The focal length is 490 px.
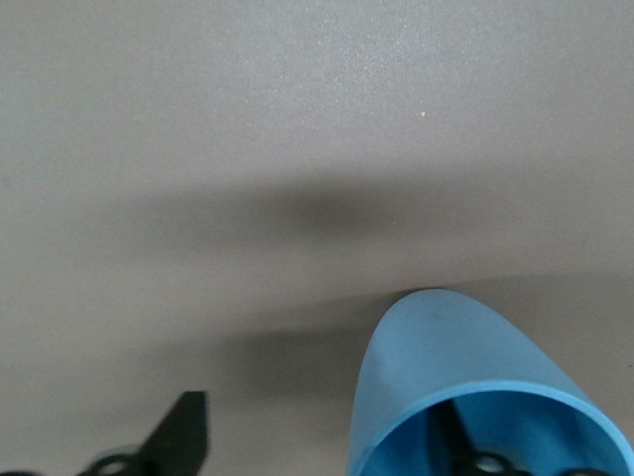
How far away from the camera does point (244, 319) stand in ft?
0.745

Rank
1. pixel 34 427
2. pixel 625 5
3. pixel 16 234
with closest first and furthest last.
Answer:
pixel 625 5
pixel 16 234
pixel 34 427

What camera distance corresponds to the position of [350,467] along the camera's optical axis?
0.129 metres

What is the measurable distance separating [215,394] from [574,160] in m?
0.196

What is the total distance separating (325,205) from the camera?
21.2 centimetres

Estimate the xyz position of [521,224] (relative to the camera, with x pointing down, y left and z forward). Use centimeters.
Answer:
(-0.6, -9.0, 20.9)

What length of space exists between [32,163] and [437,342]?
0.607 ft

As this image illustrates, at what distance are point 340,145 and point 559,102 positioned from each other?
9.3cm

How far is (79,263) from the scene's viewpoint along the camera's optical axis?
22.6 cm

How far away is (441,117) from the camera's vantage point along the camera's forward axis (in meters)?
0.201

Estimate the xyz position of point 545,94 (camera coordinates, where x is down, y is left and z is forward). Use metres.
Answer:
(-0.060, -0.095, 0.196)

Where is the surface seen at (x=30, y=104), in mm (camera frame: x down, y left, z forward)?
(-56, 120, 210)

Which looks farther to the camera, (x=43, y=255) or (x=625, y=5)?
(x=43, y=255)

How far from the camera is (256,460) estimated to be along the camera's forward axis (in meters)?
0.245

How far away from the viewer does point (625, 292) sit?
0.213 metres

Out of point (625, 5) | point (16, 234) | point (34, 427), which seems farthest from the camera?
point (34, 427)

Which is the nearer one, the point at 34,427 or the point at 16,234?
the point at 16,234

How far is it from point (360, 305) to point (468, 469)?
0.117m

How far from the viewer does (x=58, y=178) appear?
21.7 centimetres

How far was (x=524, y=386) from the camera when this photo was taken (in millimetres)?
117

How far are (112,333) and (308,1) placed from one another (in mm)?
171

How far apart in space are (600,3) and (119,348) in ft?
0.846
